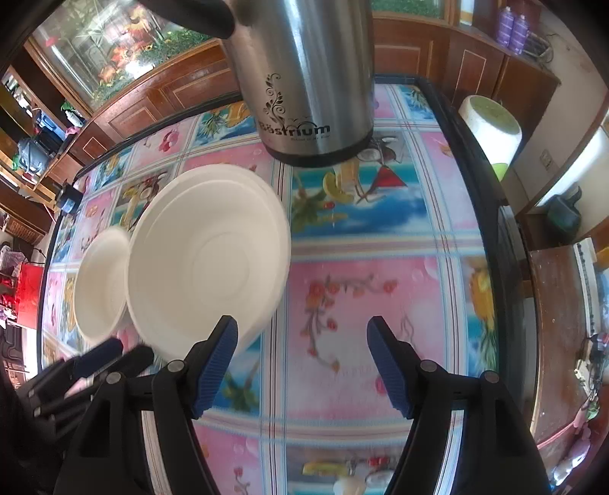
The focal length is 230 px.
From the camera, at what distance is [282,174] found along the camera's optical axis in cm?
22.2

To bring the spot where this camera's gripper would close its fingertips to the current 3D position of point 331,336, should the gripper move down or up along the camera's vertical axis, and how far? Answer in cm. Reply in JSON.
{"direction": "down", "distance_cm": 2.2}

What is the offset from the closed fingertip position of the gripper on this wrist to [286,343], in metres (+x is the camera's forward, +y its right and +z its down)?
(0.041, -0.013, 0.029)

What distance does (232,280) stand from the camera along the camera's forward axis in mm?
194

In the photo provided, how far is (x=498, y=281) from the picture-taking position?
14.7 centimetres

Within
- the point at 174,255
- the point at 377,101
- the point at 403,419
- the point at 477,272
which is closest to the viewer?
the point at 403,419

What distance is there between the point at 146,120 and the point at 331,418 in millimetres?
1374

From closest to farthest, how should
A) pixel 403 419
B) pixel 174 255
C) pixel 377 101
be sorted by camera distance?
1. pixel 403 419
2. pixel 174 255
3. pixel 377 101

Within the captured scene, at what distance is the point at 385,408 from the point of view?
139 millimetres

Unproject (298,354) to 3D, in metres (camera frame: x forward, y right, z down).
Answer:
(0.166, -0.003, 0.072)

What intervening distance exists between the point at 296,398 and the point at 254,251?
4.93 inches

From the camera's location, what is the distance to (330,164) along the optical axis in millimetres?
213

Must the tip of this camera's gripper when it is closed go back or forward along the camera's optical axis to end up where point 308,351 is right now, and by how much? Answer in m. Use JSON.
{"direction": "forward", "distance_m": 0.036}

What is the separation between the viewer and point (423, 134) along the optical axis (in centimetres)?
21.0

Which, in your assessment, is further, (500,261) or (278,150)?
(278,150)

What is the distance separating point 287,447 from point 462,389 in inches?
5.78

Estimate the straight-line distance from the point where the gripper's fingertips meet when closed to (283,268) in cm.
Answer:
3.3

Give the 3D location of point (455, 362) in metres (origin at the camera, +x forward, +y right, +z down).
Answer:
(0.139, 0.117, 0.080)

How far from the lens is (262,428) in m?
0.149

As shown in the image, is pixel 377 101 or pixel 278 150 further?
pixel 377 101

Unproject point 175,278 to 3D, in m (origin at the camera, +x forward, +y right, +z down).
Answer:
(0.192, -0.116, 0.019)

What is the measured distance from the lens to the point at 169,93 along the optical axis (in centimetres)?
74.9

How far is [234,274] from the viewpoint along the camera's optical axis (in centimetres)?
19.5

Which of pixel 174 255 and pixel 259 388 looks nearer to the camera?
pixel 259 388

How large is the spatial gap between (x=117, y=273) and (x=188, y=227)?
0.130 metres

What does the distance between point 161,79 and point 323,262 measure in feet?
3.674

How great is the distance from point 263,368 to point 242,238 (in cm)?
11.2
